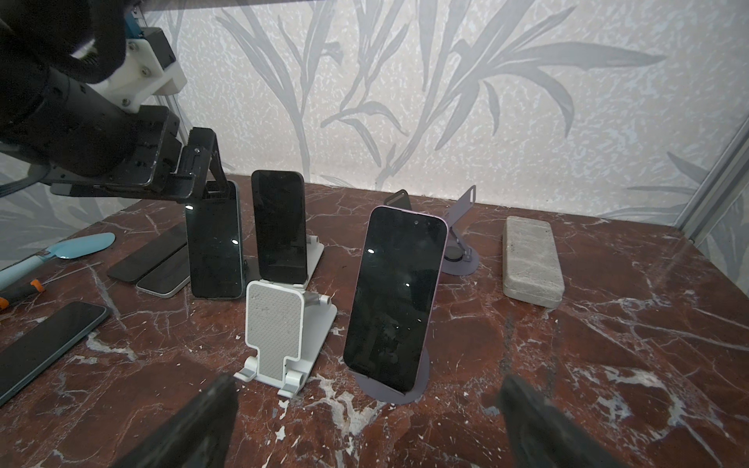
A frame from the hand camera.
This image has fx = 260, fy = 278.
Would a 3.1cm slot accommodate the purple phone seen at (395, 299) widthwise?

No.

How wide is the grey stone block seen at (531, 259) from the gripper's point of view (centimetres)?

7.5cm.

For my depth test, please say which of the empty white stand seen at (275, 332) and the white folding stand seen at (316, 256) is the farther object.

The white folding stand.

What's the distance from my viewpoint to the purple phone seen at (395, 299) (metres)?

0.230m.

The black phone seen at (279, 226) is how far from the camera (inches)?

14.0in.

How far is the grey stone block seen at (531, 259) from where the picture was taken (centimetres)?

36.9cm.

